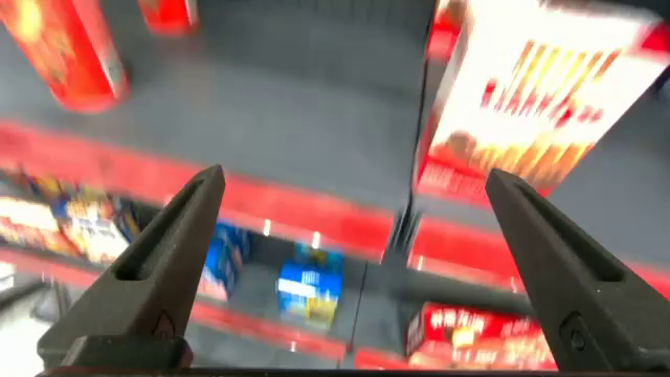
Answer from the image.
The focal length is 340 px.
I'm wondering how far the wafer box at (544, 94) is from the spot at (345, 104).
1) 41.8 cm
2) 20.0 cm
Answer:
2) 20.0 cm
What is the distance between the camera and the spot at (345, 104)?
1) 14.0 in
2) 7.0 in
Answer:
1) 14.0 in
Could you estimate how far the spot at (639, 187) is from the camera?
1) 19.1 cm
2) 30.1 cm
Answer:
2) 30.1 cm
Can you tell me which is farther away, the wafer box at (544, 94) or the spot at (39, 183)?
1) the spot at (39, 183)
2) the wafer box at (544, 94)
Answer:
1) the spot at (39, 183)
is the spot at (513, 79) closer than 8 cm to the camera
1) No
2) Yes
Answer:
1) No
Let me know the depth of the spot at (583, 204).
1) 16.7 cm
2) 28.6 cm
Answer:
2) 28.6 cm
